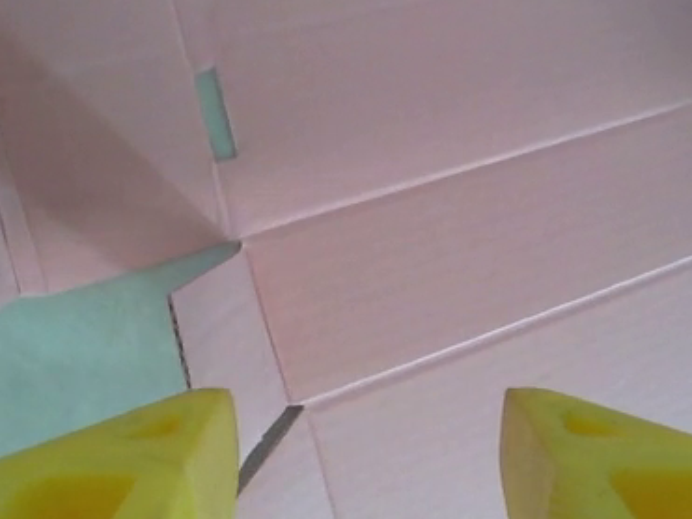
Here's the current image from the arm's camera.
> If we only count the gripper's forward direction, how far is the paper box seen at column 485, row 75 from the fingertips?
In the pointing direction, the distance still to close between the jaws and the paper box seen at column 485, row 75 is 4.1 inches.
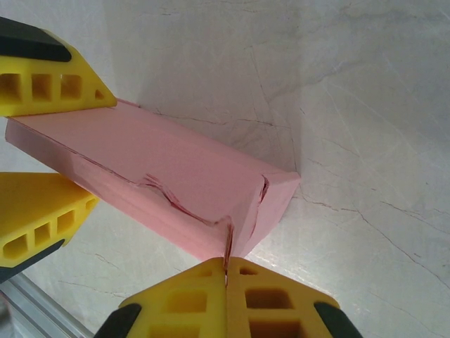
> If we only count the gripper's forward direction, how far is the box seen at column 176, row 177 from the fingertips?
In the pointing direction, the distance still to close between the jaws and the box seen at column 176, row 177 is 1.4 inches.
